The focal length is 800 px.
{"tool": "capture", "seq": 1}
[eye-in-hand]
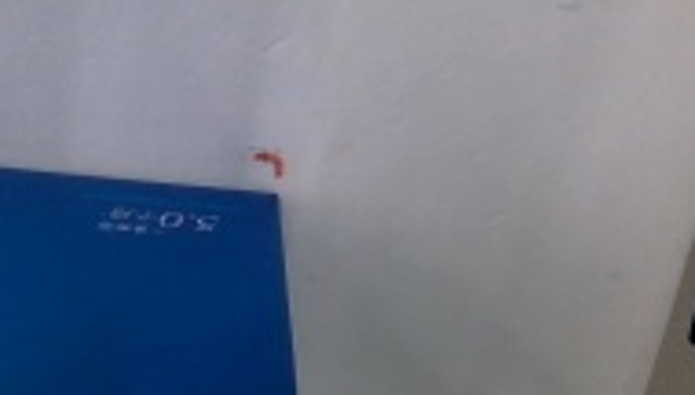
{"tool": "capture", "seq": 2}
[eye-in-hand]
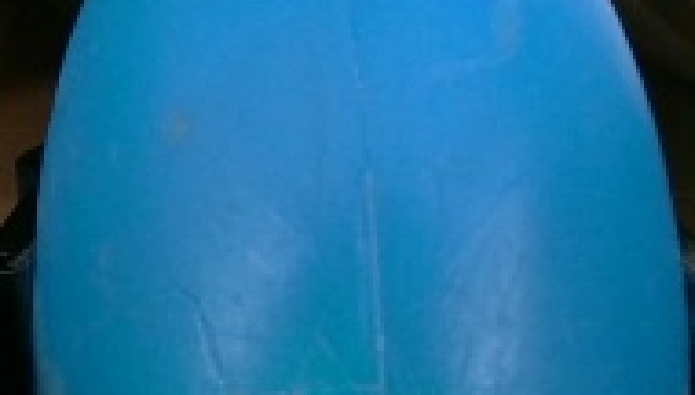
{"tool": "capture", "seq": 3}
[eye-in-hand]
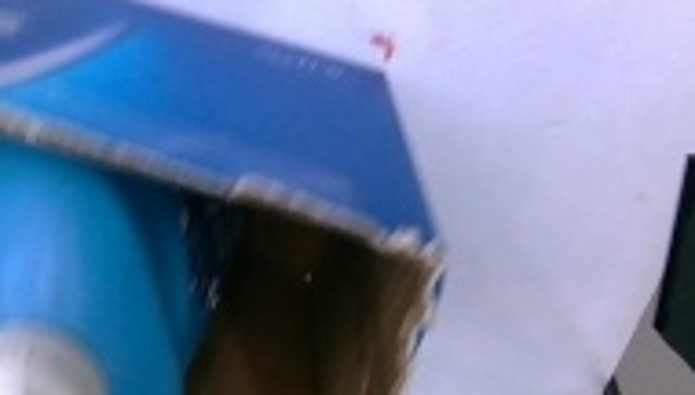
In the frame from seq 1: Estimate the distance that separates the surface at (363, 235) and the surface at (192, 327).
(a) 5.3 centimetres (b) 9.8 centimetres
(b) 9.8 centimetres
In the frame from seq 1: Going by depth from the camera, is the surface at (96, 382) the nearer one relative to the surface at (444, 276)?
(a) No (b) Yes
(b) Yes
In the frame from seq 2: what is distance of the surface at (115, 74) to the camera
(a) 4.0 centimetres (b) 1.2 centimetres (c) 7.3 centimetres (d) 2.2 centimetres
(c) 7.3 centimetres
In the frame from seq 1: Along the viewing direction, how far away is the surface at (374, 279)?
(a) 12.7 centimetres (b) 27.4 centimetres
(b) 27.4 centimetres
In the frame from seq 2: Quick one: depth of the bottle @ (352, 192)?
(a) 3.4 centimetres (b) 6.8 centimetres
(b) 6.8 centimetres
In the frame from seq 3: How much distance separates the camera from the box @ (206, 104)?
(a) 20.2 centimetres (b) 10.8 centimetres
(a) 20.2 centimetres
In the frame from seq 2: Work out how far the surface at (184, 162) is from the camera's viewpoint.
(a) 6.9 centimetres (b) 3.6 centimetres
(a) 6.9 centimetres
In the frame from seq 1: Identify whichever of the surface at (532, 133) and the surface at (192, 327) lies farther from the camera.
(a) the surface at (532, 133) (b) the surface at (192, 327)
(a) the surface at (532, 133)
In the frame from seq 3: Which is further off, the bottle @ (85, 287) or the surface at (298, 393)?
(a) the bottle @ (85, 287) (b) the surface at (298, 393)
(b) the surface at (298, 393)
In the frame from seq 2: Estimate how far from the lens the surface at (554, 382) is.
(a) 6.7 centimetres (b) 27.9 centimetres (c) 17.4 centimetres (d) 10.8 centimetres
(a) 6.7 centimetres
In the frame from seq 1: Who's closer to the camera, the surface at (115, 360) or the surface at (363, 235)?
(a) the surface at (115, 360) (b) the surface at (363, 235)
(a) the surface at (115, 360)
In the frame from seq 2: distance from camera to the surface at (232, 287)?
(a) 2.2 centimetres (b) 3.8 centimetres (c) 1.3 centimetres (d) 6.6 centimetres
(d) 6.6 centimetres
